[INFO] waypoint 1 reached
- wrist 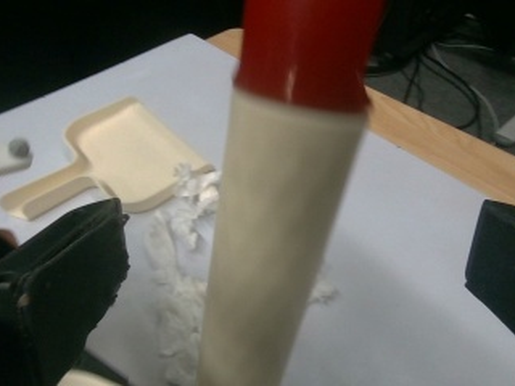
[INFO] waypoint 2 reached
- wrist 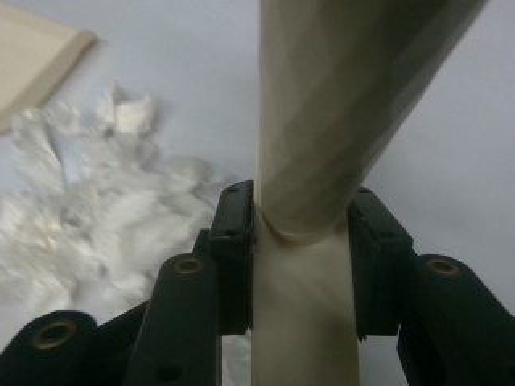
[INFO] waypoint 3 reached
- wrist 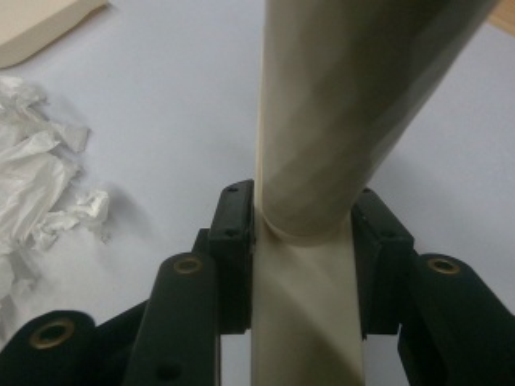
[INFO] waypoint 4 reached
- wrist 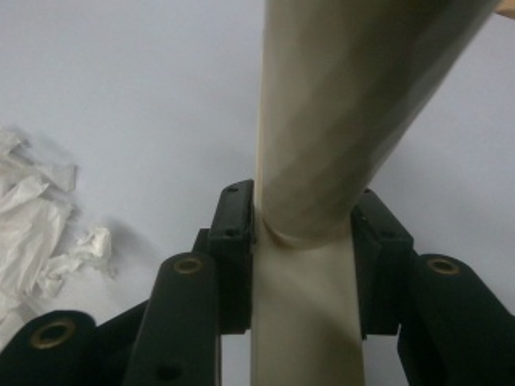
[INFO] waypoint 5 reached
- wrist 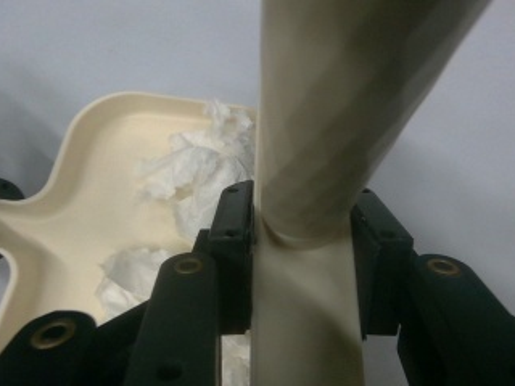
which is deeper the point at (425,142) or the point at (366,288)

the point at (425,142)

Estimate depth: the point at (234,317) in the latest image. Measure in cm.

8.1 cm

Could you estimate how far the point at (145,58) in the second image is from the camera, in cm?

24.3 cm

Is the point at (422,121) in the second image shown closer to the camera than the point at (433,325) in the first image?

yes

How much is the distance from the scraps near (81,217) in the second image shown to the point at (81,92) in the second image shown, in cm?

9.1 cm

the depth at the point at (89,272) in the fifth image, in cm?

19.3 cm

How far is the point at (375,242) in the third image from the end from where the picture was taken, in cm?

7.6 cm

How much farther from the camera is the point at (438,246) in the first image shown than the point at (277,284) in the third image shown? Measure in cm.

21.3 cm

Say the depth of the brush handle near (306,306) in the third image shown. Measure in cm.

7.9 cm

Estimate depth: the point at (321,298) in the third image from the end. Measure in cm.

8.0 cm

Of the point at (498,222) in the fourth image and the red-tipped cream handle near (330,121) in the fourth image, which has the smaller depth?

the red-tipped cream handle near (330,121) in the fourth image

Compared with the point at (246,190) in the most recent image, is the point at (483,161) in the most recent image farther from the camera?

yes

